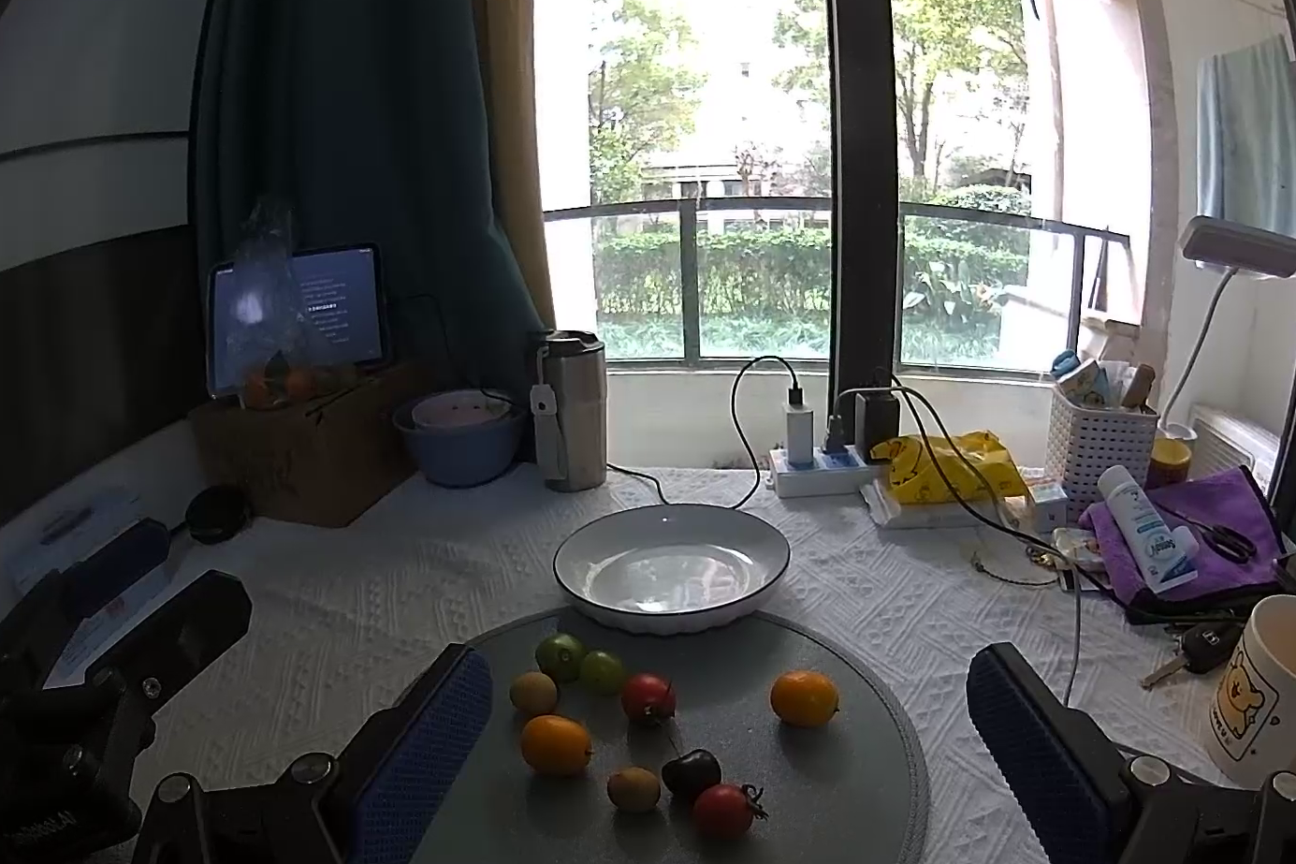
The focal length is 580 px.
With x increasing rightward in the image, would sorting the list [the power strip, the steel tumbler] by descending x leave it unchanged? Yes.
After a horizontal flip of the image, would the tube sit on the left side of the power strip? Yes.
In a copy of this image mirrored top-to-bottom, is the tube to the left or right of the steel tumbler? Right.
